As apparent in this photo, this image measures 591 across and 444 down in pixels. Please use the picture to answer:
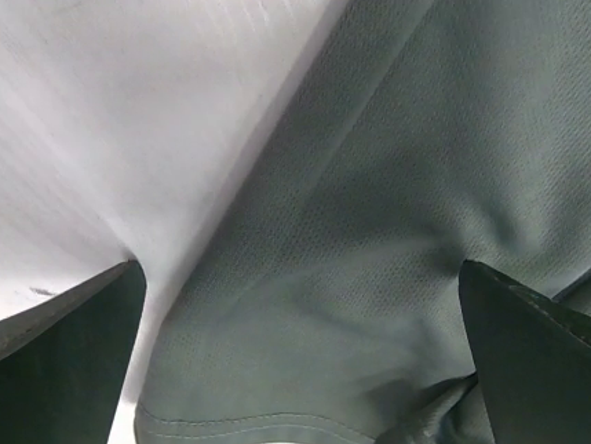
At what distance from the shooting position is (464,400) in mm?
183

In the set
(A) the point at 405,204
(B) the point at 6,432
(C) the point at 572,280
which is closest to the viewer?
(B) the point at 6,432

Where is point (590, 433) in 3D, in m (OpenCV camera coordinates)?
(0.045, 0.032, 0.081)

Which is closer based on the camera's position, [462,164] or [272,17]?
[272,17]

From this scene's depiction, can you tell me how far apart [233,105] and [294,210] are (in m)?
0.03

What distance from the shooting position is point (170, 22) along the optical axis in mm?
98

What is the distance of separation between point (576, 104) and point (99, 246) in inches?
4.64

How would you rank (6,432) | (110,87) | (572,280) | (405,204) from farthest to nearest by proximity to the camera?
(572,280), (405,204), (110,87), (6,432)

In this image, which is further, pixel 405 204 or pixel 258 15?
pixel 405 204

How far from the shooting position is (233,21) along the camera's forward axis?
0.10m

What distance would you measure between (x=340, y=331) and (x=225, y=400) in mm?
48

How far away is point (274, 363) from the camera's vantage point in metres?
0.18

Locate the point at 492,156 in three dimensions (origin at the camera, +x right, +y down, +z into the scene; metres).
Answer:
(0.046, -0.015, 0.123)

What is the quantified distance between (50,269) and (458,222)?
0.351 ft

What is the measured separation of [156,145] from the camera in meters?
0.12

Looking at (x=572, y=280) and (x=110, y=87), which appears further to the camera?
(x=572, y=280)

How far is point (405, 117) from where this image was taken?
11.5 centimetres

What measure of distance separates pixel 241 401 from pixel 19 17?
0.450ft

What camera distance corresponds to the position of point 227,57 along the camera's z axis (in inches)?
4.07

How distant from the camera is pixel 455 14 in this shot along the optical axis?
0.10 meters

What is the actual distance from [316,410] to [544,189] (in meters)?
0.12

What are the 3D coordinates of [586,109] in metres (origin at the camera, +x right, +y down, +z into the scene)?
(0.064, -0.025, 0.116)

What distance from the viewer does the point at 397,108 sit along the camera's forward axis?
11.3 centimetres
